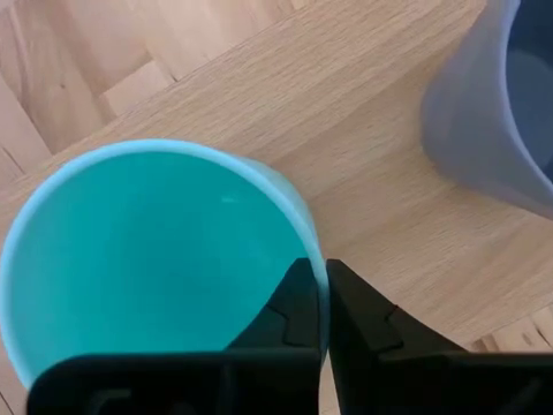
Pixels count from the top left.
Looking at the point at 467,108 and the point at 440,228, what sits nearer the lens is the point at 467,108.
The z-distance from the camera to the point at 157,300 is 6 inches.
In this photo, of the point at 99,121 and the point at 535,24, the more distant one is the point at 99,121.
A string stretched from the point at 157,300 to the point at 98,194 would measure 2 inches.
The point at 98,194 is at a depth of 5 inches.
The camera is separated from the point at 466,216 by 7 inches.
